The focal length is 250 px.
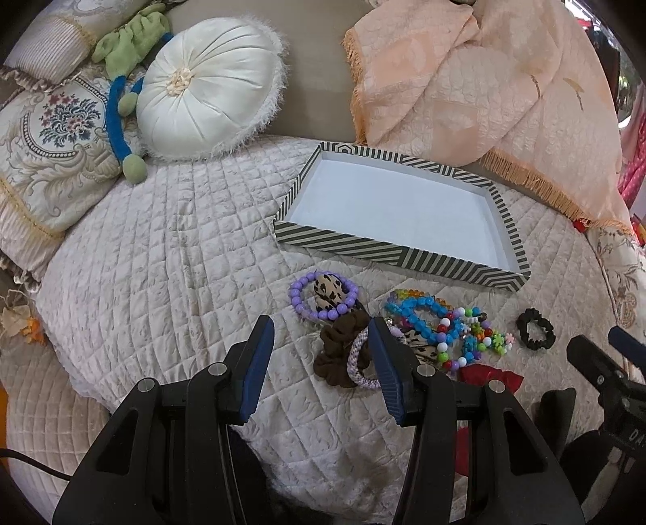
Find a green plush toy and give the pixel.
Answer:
(129, 49)

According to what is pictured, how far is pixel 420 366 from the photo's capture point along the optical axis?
76 millimetres

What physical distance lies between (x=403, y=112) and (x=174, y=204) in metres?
0.454

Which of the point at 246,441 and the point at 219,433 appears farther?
the point at 246,441

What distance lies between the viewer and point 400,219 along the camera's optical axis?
1.086ft

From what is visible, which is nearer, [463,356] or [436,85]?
[463,356]

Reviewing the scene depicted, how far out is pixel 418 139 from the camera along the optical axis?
0.439 metres

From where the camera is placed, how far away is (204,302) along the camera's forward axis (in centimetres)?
24.4

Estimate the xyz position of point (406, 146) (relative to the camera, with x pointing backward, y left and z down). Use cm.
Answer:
(-45.5, -18.1, -24.6)

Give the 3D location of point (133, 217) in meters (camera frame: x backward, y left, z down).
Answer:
(-0.342, 0.326, -0.084)

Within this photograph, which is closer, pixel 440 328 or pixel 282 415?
pixel 282 415

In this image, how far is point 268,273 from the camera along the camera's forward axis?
0.891 feet

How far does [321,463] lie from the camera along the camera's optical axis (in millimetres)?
157

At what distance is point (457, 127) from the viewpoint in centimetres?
38.7

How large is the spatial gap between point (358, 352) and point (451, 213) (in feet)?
0.946

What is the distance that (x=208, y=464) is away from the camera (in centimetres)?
3.9

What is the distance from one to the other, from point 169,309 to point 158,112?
0.450m

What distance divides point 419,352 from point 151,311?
28.3 cm
